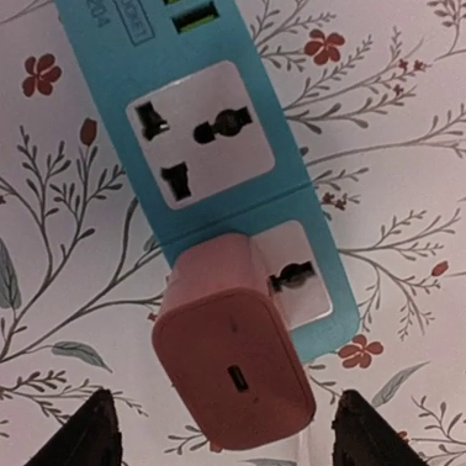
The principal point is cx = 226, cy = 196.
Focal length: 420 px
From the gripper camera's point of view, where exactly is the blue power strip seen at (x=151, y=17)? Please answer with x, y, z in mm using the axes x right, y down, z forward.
-21, -51, 110
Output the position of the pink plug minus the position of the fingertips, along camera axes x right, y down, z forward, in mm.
-1, -23, -11
